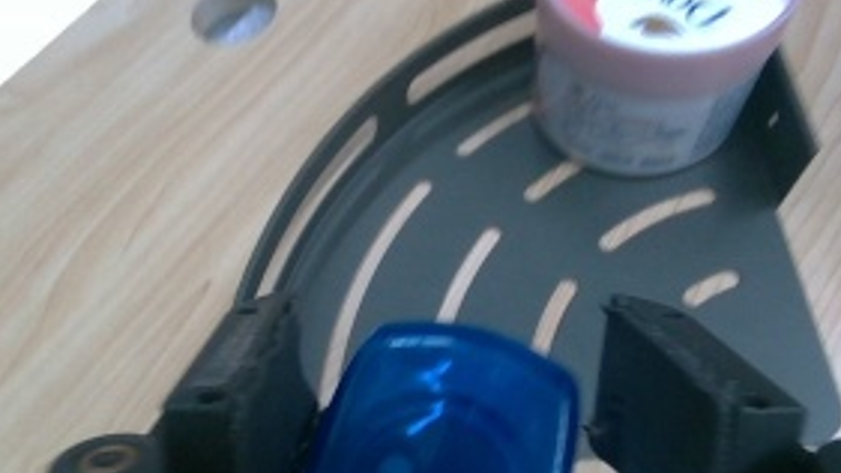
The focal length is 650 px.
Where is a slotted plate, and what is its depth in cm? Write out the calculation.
Position in the image: (441, 226)
Edge pixels: (295, 184), (778, 226)
Span in pixels = √((778 − 295)² + (226 − 184)²) = 485 px
Real span ≈ 20.2 cm
Depth = focal length × real span ÷ span in pixels = 650 × 20.2 ÷ 485 = 27.1 cm
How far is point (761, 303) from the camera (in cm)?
25.6
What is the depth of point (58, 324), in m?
0.289
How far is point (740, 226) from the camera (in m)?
0.272
